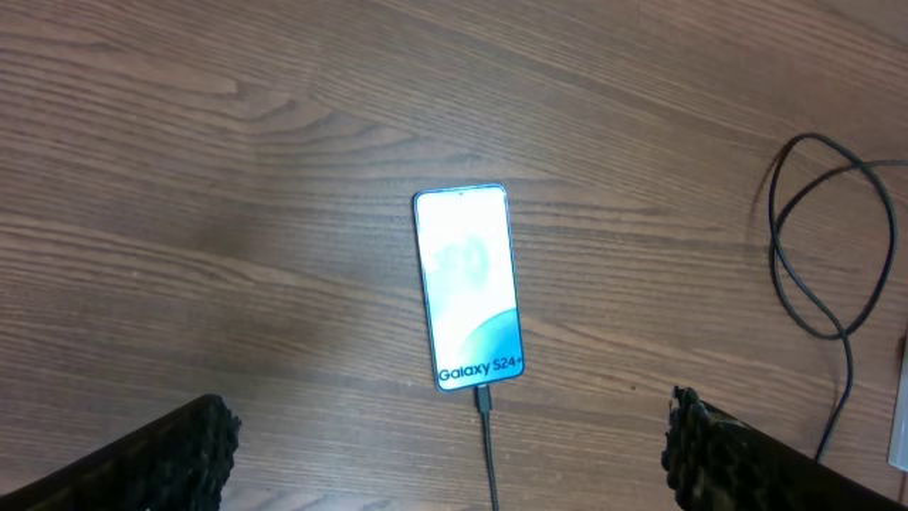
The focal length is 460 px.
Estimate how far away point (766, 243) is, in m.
0.46
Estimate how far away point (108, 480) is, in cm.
6.4
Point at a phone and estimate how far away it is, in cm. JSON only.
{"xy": [461, 213], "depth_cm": 36.0}
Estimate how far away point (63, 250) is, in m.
0.30
